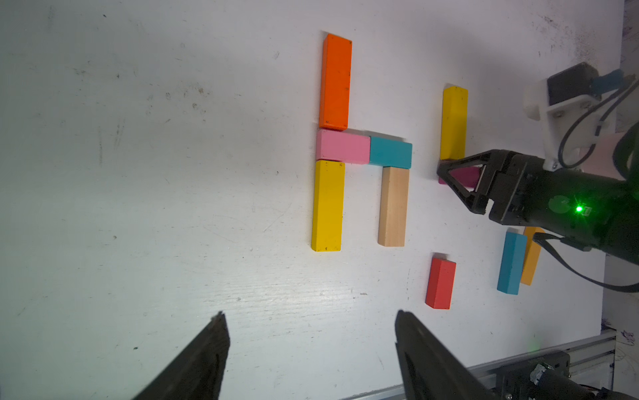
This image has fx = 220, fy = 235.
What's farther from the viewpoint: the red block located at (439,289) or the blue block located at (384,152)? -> the red block
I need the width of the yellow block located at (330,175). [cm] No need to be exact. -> 3 cm
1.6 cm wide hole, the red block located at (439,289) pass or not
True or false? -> false
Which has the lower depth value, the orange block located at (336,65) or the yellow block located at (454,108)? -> the orange block
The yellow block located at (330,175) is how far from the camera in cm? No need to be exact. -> 23 cm
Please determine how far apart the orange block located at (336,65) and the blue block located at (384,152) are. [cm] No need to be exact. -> 10 cm
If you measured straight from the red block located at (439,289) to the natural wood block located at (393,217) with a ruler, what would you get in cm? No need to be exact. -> 12 cm
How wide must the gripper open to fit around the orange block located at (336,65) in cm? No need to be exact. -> 3 cm
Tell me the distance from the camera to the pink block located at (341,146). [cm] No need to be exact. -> 23 cm
